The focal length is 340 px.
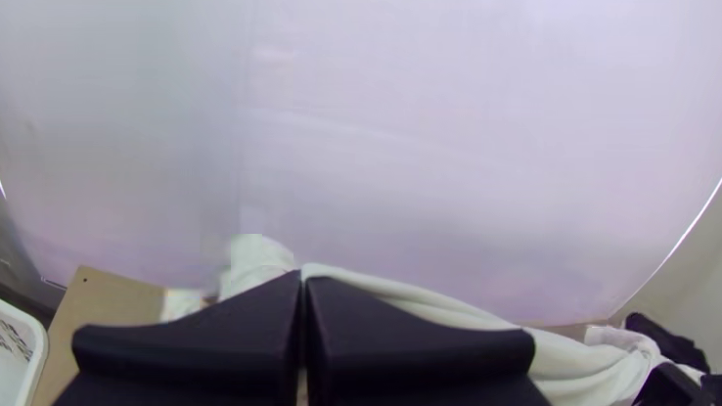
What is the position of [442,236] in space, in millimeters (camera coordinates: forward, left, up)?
(546, -136, -55)

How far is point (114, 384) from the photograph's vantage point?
3.3 centimetres

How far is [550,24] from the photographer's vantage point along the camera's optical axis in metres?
0.333

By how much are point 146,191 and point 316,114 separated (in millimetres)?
302

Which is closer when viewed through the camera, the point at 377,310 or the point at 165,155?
the point at 377,310

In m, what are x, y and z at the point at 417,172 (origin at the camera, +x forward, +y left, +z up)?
(0.463, -0.079, 0.041)

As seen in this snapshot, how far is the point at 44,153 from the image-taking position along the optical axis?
0.387 metres

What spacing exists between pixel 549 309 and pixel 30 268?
1.430 meters

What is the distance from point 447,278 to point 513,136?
0.982ft

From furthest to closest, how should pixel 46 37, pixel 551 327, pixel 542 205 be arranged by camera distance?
pixel 551 327 → pixel 542 205 → pixel 46 37

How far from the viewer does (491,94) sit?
0.394 metres

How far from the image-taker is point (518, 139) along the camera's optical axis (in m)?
0.438

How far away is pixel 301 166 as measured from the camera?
1.461 ft

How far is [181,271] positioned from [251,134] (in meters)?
0.348

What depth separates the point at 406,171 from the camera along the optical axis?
0.461 metres

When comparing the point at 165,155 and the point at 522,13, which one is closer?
the point at 522,13

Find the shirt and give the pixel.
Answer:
(442, 306)

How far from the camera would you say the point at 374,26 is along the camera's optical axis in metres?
0.335
